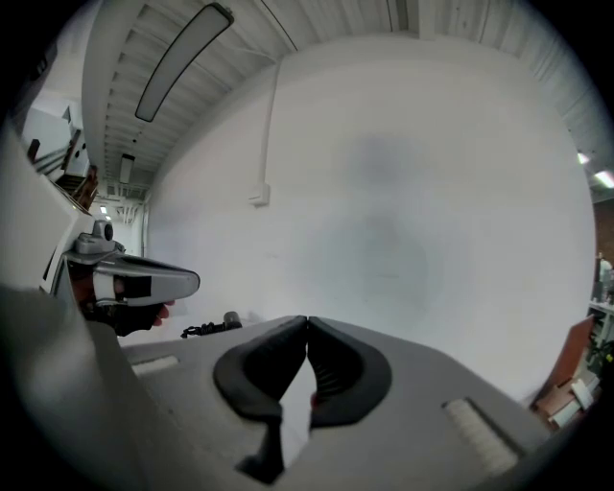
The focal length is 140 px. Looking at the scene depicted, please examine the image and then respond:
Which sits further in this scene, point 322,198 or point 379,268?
point 322,198

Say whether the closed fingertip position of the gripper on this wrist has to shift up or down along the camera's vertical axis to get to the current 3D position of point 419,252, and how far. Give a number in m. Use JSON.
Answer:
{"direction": "up", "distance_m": 0.032}

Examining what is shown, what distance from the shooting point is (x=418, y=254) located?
0.373m

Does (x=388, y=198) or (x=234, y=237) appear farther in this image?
(x=234, y=237)

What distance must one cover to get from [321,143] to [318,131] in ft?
0.220

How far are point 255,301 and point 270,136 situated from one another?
80.4cm

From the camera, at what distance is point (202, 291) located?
0.838 m

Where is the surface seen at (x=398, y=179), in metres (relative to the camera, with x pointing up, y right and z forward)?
(0.210, 0.282, 0.394)

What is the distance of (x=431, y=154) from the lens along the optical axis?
1.128 feet

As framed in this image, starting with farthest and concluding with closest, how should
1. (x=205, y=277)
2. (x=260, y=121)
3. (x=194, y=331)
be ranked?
1. (x=205, y=277)
2. (x=260, y=121)
3. (x=194, y=331)

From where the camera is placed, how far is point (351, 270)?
1.501ft

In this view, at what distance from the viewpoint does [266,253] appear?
600 millimetres

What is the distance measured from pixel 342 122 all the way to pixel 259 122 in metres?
0.493

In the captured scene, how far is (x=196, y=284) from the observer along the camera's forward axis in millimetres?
135

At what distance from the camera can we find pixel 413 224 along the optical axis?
379 mm

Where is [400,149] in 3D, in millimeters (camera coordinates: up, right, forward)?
(325, 305, 386)

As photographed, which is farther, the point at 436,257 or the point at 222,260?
the point at 222,260

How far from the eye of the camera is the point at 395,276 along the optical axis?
401mm

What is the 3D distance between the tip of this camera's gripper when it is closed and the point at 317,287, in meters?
0.412

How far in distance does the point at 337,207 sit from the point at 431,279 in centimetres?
37.8

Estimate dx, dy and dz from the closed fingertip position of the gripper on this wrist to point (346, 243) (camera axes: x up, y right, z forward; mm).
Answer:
(62, 129, 358)

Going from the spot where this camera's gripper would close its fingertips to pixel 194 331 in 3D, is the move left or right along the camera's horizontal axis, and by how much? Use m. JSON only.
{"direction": "left", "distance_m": 0.430}

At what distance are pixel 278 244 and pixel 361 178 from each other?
390 millimetres

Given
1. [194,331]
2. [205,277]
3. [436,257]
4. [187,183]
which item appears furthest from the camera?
[187,183]

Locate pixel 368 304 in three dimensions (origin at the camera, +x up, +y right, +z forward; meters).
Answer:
(-0.190, 0.192, 0.431)

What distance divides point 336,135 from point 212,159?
0.882 m

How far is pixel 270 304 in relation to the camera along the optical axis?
1.943 feet
